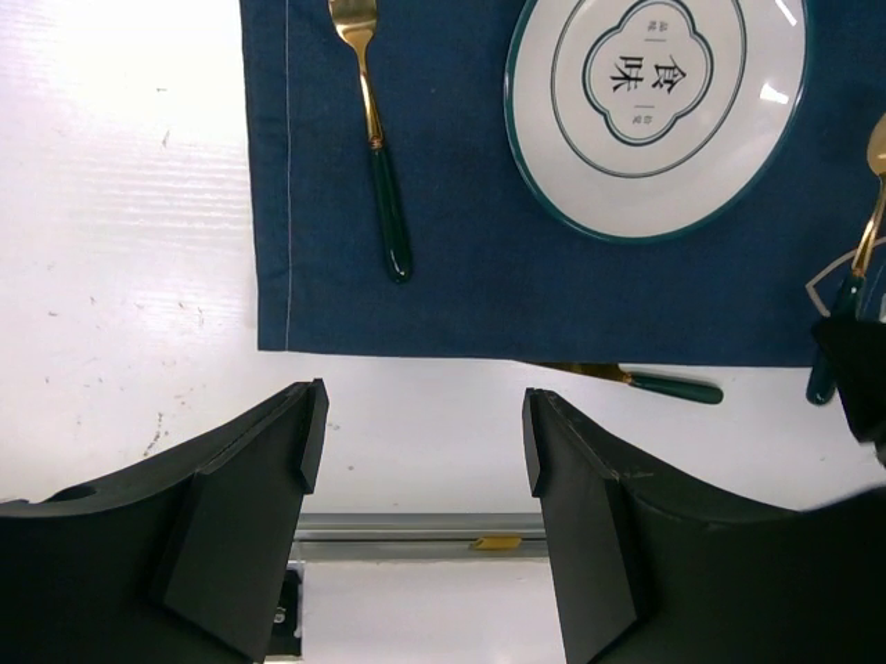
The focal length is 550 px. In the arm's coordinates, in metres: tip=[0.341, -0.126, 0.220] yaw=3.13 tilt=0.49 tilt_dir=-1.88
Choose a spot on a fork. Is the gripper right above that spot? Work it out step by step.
Fork: pixel (362, 20)
Going straight down, the gripper lands at: (384, 233)
Error right in the picture ≈ -0.007 m
Error up in the picture ≈ 0.114 m
Picture right, in the arm's axes = (cos(yaw), sin(yaw)) = (cos(3.13), sin(3.13)) = (-1.000, 0.012)
Picture up, in the arm's axes = (-sin(yaw), cos(yaw)) = (-0.012, -1.000)
Move = error right * picture right + error up * picture up = -0.007 * (-1.000, 0.012) + 0.114 * (-0.012, -1.000) = (0.006, -0.114) m
Goal = tip + move = (0.341, -0.126) + (0.006, -0.114) = (0.347, -0.240) m
Length of the move = sqrt(0.006^2 + (-0.114)^2) = 0.114 m
Lined up (within 0.02 m)? 0.114 >= 0.02, so no
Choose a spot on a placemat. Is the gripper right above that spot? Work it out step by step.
Placemat: pixel (512, 284)
Going straight down, the gripper lands at: (384, 233)
Error right in the picture ≈ 0.083 m
Error up in the picture ≈ -0.037 m
Picture right, in the arm's axes = (cos(yaw), sin(yaw)) = (cos(3.13), sin(3.13)) = (-1.000, 0.012)
Picture up, in the arm's axes = (-sin(yaw), cos(yaw)) = (-0.012, -1.000)
Move = error right * picture right + error up * picture up = 0.083 * (-1.000, 0.012) + (-0.037) * (-0.012, -1.000) = (-0.083, 0.038) m
Goal = tip + move = (0.341, -0.126) + (-0.083, 0.038) = (0.258, -0.088) m
Length of the move = sqrt((-0.083)^2 + 0.038^2) = 0.091 m
Lined up (within 0.02 m)? 0.091 >= 0.02, so no
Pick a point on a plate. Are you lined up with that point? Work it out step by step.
Plate: pixel (651, 109)
Going straight down, the gripper lands at: (384, 233)
Error right in the picture ≈ 0.161 m
Error up in the picture ≈ 0.071 m
Picture right, in the arm's axes = (cos(yaw), sin(yaw)) = (cos(3.13), sin(3.13)) = (-1.000, 0.012)
Picture up, in the arm's axes = (-sin(yaw), cos(yaw)) = (-0.012, -1.000)
Move = error right * picture right + error up * picture up = 0.161 * (-1.000, 0.012) + 0.071 * (-0.012, -1.000) = (-0.162, -0.069) m
Goal = tip + move = (0.341, -0.126) + (-0.162, -0.069) = (0.179, -0.195) m
Length of the move = sqrt((-0.162)^2 + (-0.069)^2) = 0.176 m
Lined up (within 0.02 m)? 0.176 >= 0.02, so no
